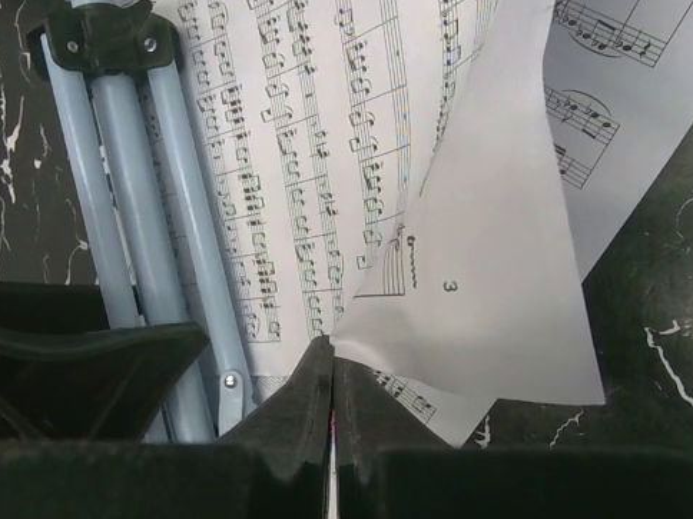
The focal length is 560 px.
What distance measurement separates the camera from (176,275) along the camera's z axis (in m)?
0.262

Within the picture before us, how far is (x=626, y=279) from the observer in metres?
0.191

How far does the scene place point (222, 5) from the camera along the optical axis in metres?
0.242

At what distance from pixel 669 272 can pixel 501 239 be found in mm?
63

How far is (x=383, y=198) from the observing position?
222 millimetres

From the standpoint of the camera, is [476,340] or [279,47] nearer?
[476,340]

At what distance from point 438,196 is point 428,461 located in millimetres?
142

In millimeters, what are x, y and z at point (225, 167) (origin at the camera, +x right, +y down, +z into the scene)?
(-55, -42, 257)

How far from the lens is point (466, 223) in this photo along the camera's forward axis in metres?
0.169

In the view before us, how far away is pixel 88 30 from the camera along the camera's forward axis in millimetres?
226

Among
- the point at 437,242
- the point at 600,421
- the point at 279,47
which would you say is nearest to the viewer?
the point at 437,242

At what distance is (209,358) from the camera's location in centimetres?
26.1

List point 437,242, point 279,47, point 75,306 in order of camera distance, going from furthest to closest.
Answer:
point 75,306 > point 279,47 > point 437,242

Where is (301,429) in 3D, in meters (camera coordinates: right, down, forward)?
(-0.007, 0.026, 0.084)

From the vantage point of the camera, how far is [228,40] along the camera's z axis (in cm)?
24.4

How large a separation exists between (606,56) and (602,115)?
0.018 metres

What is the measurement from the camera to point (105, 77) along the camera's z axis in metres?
0.241

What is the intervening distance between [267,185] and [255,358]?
83 millimetres

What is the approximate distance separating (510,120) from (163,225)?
0.540 ft

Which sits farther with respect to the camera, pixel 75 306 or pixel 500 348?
pixel 75 306

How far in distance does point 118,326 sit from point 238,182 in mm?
86

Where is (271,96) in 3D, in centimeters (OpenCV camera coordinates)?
(-3.2, -6.9, 24.0)

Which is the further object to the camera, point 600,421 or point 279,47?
point 279,47
